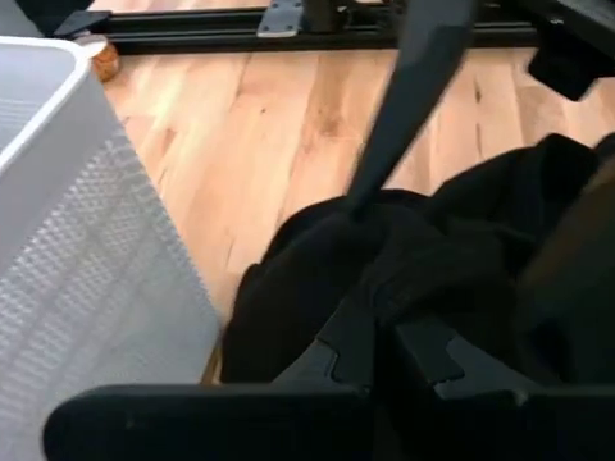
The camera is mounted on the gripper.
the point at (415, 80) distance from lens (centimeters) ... 12
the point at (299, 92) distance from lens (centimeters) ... 49
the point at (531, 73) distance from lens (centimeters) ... 14
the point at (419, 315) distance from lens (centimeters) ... 8
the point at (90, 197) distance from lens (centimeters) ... 17
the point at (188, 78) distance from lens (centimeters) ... 54
